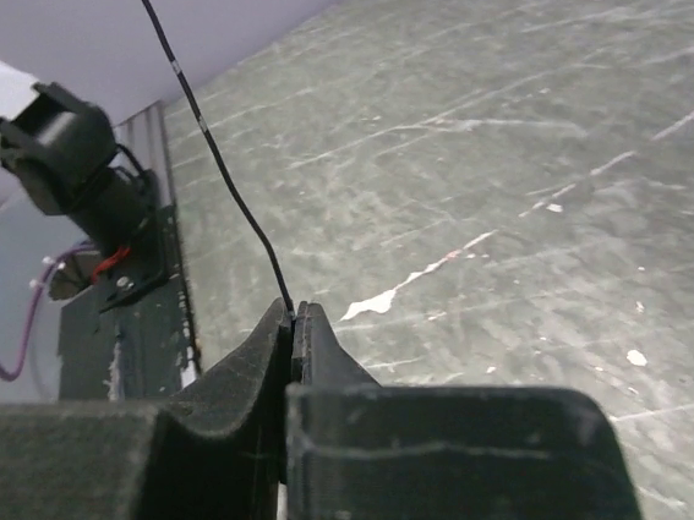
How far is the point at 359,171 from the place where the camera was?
1.467ft

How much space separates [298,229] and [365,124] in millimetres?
132

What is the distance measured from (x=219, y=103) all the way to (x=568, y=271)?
0.496 meters

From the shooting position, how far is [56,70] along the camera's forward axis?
0.671 meters

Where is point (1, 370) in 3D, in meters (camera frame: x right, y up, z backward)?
(-0.249, -0.080, -0.370)

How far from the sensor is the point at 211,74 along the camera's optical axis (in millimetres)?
734

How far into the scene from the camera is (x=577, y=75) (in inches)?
16.36

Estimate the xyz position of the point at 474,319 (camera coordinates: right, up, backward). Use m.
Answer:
(0.073, -0.034, -0.311)

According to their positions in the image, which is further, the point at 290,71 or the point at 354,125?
the point at 290,71

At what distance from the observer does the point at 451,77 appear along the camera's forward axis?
0.483 meters

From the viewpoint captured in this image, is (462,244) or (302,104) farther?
(302,104)

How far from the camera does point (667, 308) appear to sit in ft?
0.889

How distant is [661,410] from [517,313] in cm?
8.3

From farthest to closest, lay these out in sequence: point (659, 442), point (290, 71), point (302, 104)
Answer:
point (290, 71) → point (302, 104) → point (659, 442)

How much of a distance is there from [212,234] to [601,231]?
0.314 m

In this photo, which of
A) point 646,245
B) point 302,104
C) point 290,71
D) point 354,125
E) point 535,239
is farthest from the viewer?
point 290,71

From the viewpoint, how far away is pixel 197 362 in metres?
0.377

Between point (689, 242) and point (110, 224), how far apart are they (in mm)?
442

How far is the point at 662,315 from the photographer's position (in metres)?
0.270

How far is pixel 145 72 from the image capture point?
711 mm

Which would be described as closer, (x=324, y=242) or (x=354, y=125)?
(x=324, y=242)

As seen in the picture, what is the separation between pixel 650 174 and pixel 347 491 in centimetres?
35.6

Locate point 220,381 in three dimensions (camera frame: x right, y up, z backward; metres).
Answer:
(-0.022, -0.021, -0.090)
